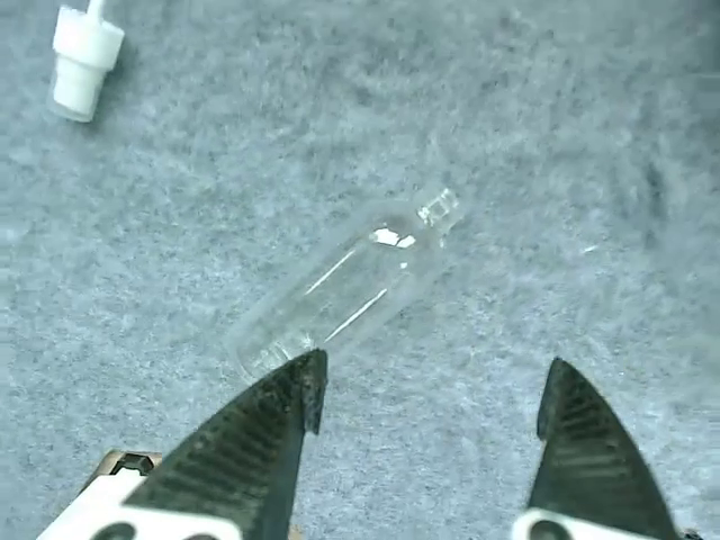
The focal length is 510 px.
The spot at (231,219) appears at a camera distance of 22.6 cm.
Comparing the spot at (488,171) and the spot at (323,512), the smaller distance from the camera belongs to the spot at (488,171).
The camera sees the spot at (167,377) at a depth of 25.1 cm.
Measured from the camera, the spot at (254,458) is 8.8 cm away.
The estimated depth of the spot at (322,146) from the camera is 21.3 cm.
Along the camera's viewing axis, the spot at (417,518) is 25.5 cm out.
